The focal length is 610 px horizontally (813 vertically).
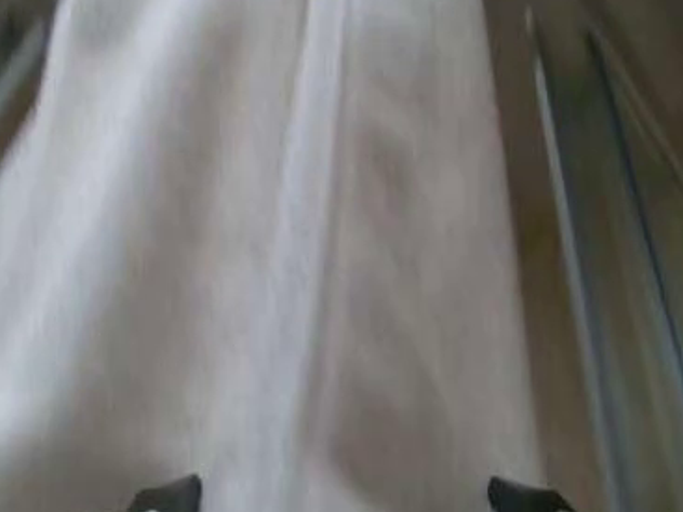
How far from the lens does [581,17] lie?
0.606m

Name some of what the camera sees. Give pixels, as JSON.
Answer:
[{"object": "hanging towel", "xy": [272, 267]}]

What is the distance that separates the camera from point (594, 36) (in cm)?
60.3

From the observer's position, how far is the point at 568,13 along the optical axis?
0.608 meters

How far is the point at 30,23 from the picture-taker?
0.636 metres
